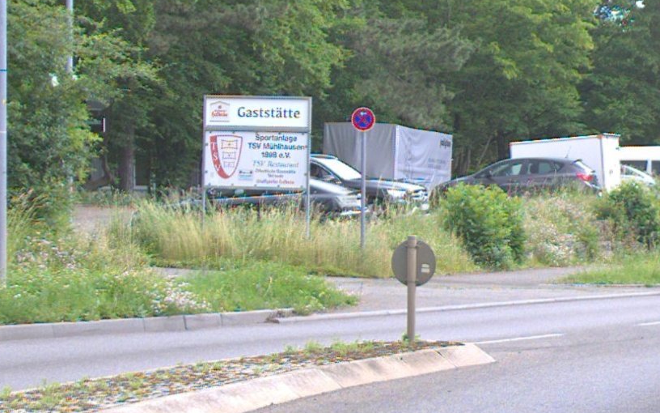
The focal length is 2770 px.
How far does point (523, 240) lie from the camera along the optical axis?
54.4 meters

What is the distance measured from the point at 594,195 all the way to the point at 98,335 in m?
36.8

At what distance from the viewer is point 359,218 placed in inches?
2020

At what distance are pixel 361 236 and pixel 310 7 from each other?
1081 inches

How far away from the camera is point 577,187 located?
69034 millimetres

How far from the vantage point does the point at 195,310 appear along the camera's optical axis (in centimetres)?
2967

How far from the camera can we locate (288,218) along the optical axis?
5108cm

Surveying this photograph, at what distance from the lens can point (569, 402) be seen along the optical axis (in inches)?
813

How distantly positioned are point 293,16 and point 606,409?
186 feet

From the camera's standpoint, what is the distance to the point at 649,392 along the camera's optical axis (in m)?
22.4

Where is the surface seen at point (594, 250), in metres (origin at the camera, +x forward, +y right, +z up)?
(58.49, 5.58, -0.92)

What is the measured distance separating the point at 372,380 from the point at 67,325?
645cm

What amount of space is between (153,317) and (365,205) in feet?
76.3

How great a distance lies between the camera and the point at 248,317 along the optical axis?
30.8 m

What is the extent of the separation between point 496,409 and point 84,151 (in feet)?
68.1

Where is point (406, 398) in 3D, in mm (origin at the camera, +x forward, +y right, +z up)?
(20509, 563, -1408)

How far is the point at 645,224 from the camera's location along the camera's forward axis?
209ft

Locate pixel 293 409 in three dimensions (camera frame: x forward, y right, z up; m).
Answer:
(18.70, -0.25, -1.36)
